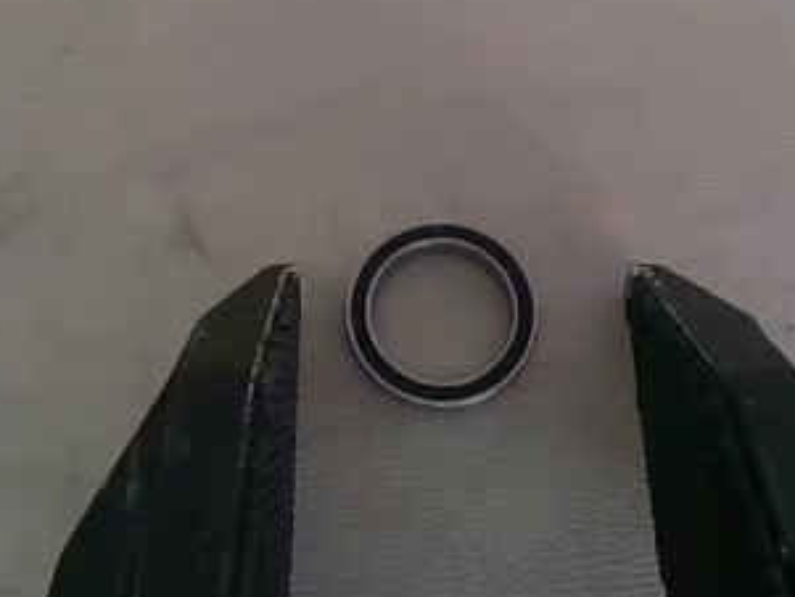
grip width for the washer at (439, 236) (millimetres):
19
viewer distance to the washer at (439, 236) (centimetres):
11.0
